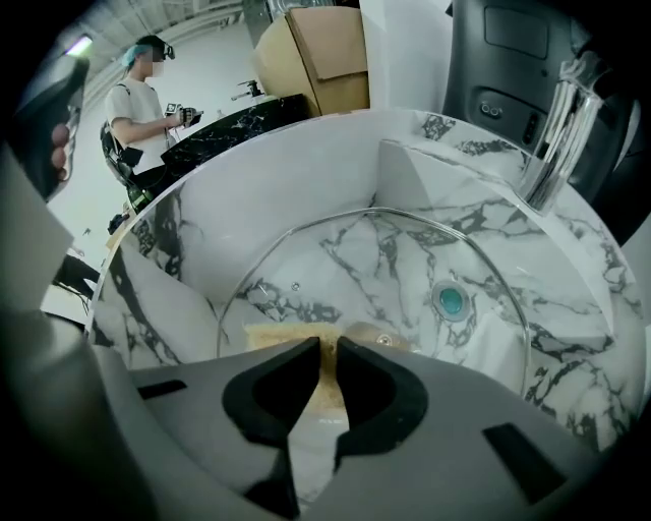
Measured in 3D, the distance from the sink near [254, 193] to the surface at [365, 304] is seven inches.
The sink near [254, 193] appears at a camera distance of six inches.
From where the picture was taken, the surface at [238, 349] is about seven inches away.
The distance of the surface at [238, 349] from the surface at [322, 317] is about five inches.
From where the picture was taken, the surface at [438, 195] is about six inches away.
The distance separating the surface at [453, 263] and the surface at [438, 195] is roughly four inches.
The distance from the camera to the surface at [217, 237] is six inches.
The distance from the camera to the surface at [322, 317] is seven inches.
